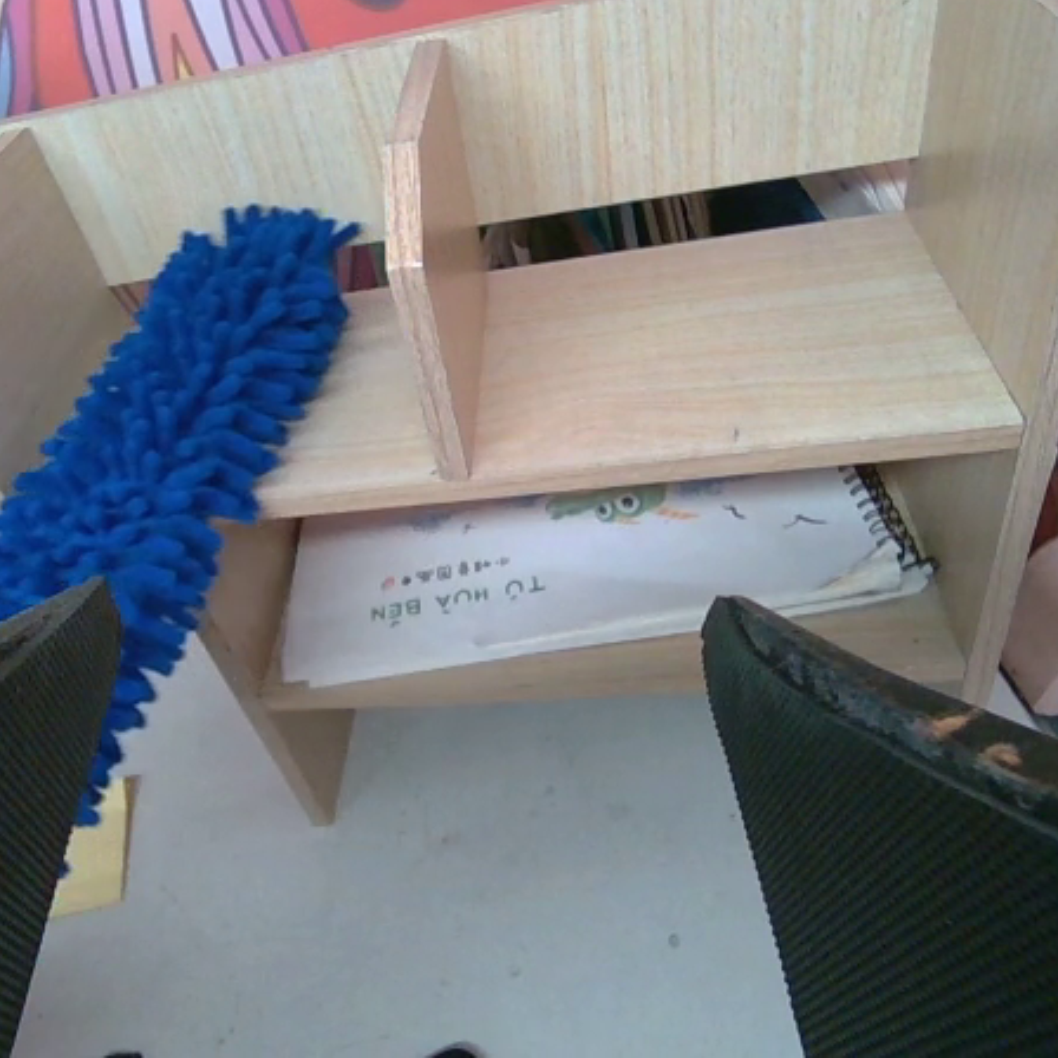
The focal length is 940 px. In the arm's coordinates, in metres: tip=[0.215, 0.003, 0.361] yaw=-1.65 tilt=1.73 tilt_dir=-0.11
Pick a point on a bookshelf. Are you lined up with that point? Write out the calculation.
Bookshelf: pixel (908, 338)
Spot straight below the gripper: below the picture
Gap right in the picture ≈ 0.156 m
Gap up in the picture ≈ 0.192 m
Picture right, in the arm's axes = (cos(yaw), sin(yaw)) = (cos(-1.65), sin(-1.65)) = (-0.079, -0.997)
Picture up, in the arm's axes = (-sin(yaw), cos(yaw)) = (0.997, -0.079)
Move = gap right × picture right + gap up × picture up = 0.156 × (-0.079, -0.997) + 0.192 × (0.997, -0.079) = (0.179, -0.171) m
New position = tip + move = (0.215, 0.003) + (0.179, -0.171) = (0.394, -0.168) m
Length of the move = √(0.179² + (-0.171)²) = 0.248 m
Lined up (within 0.02 m)? 0.248 ≥ 0.02, so no
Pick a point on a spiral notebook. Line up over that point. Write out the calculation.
Spiral notebook: pixel (430, 586)
Spot straight below the gripper: below the picture
Gap right in the picture ≈ -0.046 m
Gap up in the picture ≈ 0.216 m
Picture right, in the arm's axes = (cos(yaw), sin(yaw)) = (cos(-1.65), sin(-1.65)) = (-0.079, -0.997)
Picture up, in the arm's axes = (-sin(yaw), cos(yaw)) = (0.997, -0.079)
Move = gap right × picture right + gap up × picture up = -0.046 × (-0.079, -0.997) + 0.216 × (0.997, -0.079) = (0.219, 0.029) m
New position = tip + move = (0.215, 0.003) + (0.219, 0.029) = (0.434, 0.032) m
Length of the move = √(0.219² + 0.029²) = 0.221 m
Lined up to begin with (within 0.02 m)? 0.221 ≥ 0.02, so no
